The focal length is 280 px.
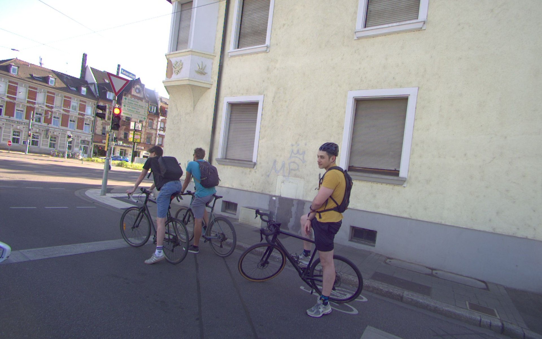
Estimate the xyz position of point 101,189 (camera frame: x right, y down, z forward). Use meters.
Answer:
(-7.16, 0.50, 11.71)

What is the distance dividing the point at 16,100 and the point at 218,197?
5718 centimetres

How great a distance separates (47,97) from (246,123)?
183ft

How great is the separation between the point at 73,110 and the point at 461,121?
62.4 meters

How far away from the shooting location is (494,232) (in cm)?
525

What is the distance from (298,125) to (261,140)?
122 cm

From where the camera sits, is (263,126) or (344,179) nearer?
(344,179)

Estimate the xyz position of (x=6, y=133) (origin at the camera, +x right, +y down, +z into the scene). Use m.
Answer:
(-41.84, -6.64, 43.83)

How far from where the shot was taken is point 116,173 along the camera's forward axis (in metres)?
22.6

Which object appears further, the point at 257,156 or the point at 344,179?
the point at 257,156

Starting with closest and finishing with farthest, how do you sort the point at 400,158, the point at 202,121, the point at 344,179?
the point at 344,179
the point at 400,158
the point at 202,121

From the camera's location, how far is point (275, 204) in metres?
7.67

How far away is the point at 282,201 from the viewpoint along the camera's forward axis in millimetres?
7557

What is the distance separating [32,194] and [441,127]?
1150 cm

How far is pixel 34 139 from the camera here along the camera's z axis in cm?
4710

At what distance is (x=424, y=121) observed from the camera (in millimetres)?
5971

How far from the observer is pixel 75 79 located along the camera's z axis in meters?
55.0

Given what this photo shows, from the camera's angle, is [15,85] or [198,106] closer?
[198,106]

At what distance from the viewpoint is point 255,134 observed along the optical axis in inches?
325

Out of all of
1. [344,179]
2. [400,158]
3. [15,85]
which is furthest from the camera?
[15,85]

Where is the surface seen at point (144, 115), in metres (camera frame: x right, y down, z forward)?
(-5.05, -2.34, 11.07)

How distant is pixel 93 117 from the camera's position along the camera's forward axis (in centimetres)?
5429

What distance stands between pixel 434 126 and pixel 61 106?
61.1m
